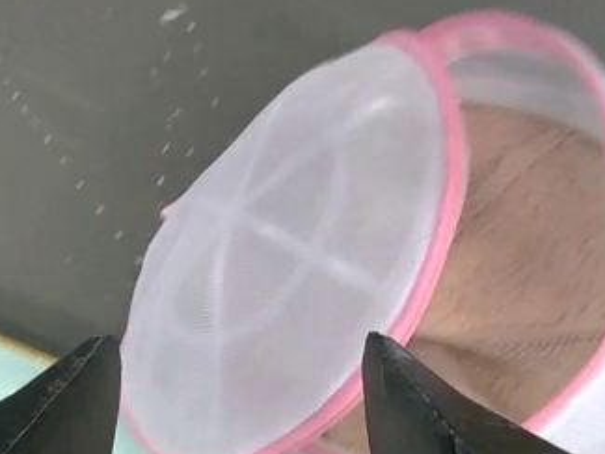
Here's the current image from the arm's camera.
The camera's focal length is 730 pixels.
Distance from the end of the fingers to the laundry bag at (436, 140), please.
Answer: 85 millimetres away.
